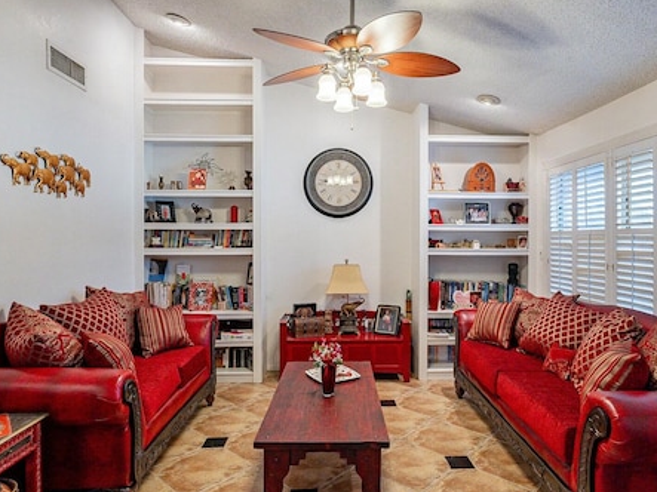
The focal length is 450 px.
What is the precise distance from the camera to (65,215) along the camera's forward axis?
3207 millimetres

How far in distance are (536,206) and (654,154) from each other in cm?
168

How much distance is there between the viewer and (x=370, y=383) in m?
2.91

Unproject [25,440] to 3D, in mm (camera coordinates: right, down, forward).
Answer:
(-1291, 834, 2009)

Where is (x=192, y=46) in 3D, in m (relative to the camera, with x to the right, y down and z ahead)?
(-1.31, -1.93, 4.38)

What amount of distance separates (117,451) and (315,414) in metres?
0.96

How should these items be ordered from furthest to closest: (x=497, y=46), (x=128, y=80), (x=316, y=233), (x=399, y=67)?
1. (x=316, y=233)
2. (x=128, y=80)
3. (x=497, y=46)
4. (x=399, y=67)

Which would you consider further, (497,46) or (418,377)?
(418,377)

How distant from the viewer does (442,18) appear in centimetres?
278

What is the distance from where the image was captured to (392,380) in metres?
4.45

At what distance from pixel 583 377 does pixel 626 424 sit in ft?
2.67

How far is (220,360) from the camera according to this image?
4.55 m

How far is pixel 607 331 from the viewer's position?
2.52 metres

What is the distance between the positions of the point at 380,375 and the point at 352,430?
7.70ft

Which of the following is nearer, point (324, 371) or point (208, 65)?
point (324, 371)

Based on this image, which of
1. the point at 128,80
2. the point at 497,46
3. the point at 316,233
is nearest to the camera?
the point at 497,46

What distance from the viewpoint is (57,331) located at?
8.04ft

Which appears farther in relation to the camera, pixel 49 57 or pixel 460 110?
pixel 460 110

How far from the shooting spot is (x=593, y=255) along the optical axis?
3.59 meters

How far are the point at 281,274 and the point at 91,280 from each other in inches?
73.1

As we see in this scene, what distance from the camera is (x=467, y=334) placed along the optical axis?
384 cm

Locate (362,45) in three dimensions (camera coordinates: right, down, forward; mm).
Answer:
(177, -1020, 2254)

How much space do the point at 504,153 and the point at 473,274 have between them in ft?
4.55
